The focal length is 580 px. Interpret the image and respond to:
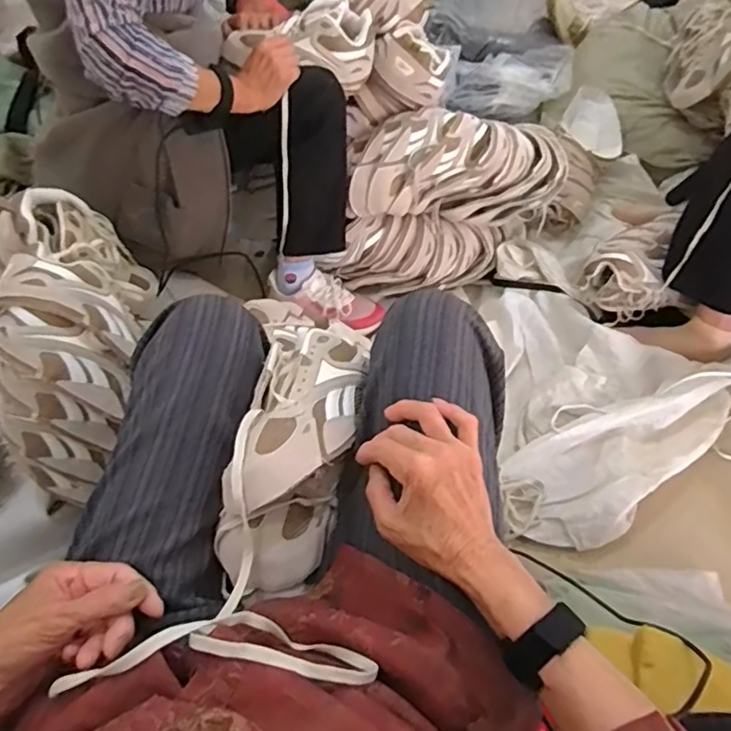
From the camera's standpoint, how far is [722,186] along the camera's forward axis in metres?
0.90

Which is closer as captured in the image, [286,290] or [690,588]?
[690,588]

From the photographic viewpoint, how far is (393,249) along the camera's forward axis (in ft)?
3.48

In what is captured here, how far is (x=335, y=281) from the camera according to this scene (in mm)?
1094

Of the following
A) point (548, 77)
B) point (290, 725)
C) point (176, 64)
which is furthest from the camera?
point (548, 77)

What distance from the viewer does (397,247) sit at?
1060mm

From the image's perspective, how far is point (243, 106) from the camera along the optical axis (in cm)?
83.4

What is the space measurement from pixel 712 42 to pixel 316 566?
4.292 feet

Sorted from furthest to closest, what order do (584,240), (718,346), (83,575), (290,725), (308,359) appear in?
(584,240), (718,346), (308,359), (83,575), (290,725)

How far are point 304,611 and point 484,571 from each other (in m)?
0.13

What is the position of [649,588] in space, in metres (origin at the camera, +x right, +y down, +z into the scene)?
(0.382, 0.299, 0.781)

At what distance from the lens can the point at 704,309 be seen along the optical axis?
3.333 ft

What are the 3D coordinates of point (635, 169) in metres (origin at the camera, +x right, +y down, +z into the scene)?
(0.610, -0.442, 1.310)

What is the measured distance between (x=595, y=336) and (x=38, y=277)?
87.7 cm

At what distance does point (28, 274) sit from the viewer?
64.6 centimetres

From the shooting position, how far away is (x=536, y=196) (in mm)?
1067

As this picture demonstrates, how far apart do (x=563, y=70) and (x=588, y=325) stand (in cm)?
79.1

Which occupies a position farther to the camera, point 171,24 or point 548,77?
point 548,77

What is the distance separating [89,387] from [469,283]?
0.71 m

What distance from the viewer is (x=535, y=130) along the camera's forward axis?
3.500ft

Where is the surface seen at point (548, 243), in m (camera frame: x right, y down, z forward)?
(0.396, -0.263, 1.257)

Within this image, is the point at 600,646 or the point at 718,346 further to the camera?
the point at 718,346

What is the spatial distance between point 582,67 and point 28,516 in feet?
5.01
